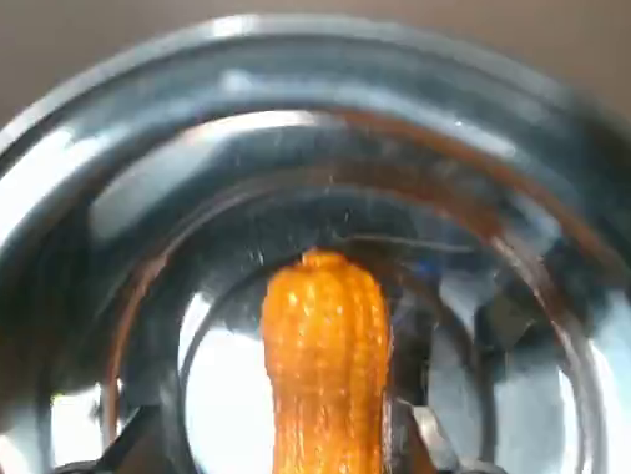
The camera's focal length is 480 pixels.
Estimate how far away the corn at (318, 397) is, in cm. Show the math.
True size ≈ 3.0 cm
Endpoints: (272, 397), (383, 397)
Size in the image = 383 - 272 = 111 px
Distance = focal length * true size / size in the image = 480 * 3.0 / 111 = 13.0 cm
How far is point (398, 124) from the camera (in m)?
0.131
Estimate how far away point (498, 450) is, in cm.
15.2
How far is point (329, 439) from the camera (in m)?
0.130
